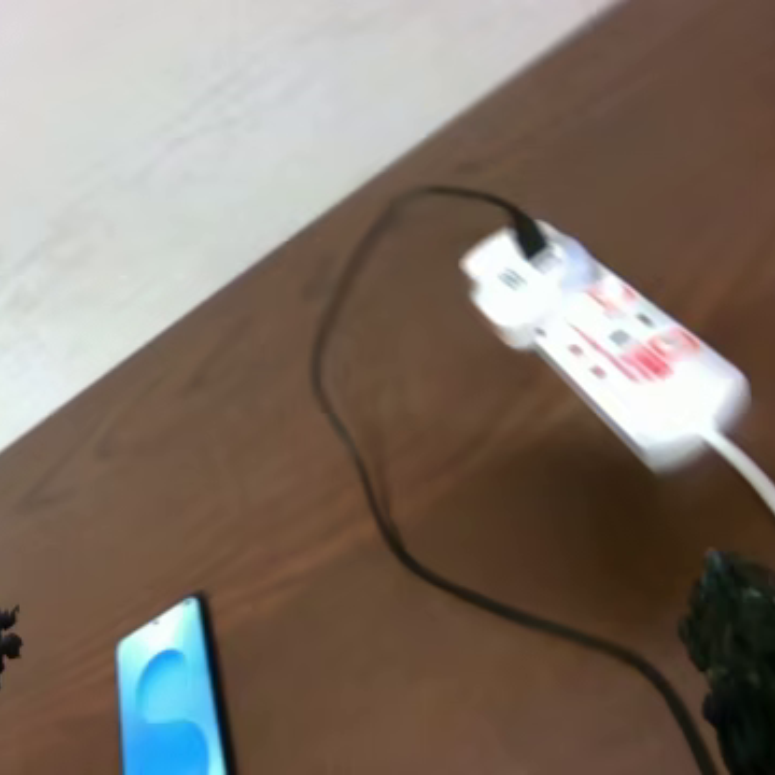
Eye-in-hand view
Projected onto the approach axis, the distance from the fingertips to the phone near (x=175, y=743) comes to 21 centimetres.
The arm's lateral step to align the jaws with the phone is 8 centimetres left.
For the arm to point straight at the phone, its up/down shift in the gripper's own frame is 29 centimetres down.
